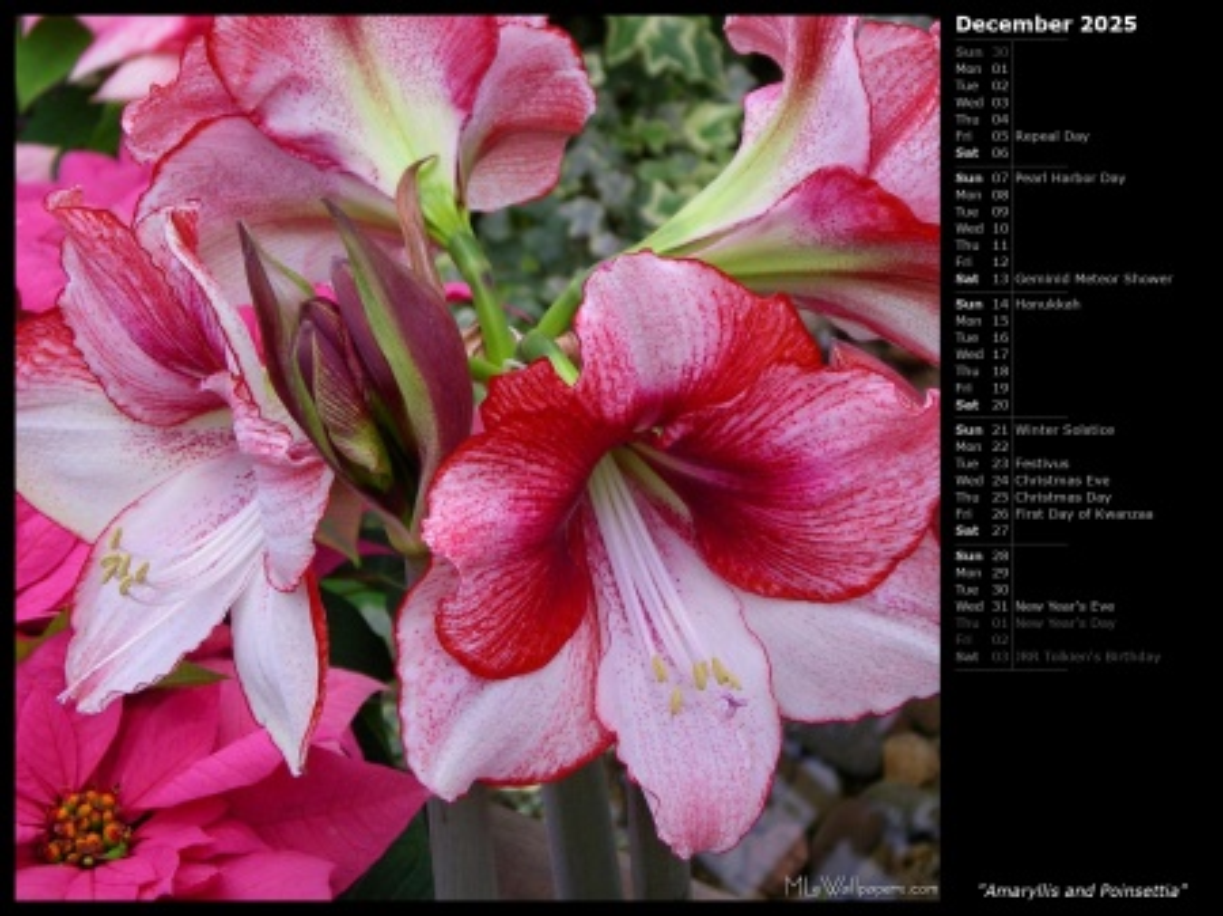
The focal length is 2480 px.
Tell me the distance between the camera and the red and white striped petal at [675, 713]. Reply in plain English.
The red and white striped petal at [675, 713] lies at roughly 28.2 inches from the camera.
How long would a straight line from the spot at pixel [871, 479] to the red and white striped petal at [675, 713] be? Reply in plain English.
Going straight from the spot at pixel [871, 479] to the red and white striped petal at [675, 713] covers 3.5 inches.
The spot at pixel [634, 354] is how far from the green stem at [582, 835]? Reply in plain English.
The real-world distance between the green stem at [582, 835] and the spot at pixel [634, 354] is approximately 7.1 inches.
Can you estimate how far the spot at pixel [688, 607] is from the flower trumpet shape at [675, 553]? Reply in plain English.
The real-world distance between the flower trumpet shape at [675, 553] and the spot at pixel [688, 607] is approximately 0.7 inches.
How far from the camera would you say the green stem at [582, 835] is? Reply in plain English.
The camera sees the green stem at [582, 835] at a depth of 30.7 inches.
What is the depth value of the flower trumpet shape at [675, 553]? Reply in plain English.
Relative to the camera, the flower trumpet shape at [675, 553] sits at a depth of 29.0 inches.
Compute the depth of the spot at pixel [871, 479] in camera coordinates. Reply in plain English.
From where the picture was taken, the spot at pixel [871, 479] is about 27.3 inches away.
